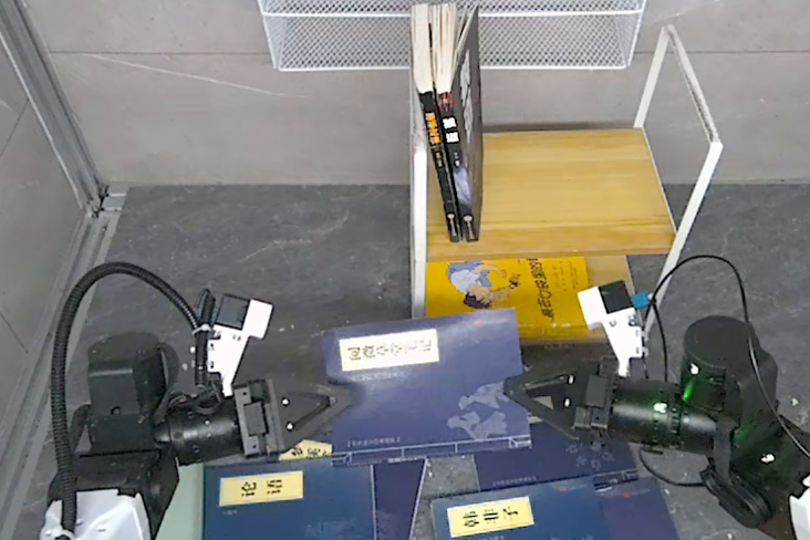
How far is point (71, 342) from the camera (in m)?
0.618
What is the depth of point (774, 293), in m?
1.114
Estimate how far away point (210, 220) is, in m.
1.195
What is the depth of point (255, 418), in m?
0.685
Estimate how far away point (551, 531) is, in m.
0.878
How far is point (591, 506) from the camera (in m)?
0.894
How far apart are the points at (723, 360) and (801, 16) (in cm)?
64.0
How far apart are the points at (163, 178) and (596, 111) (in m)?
0.673
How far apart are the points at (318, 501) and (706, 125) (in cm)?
57.3
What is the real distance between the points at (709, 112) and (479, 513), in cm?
48.5
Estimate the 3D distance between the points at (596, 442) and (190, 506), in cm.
45.7
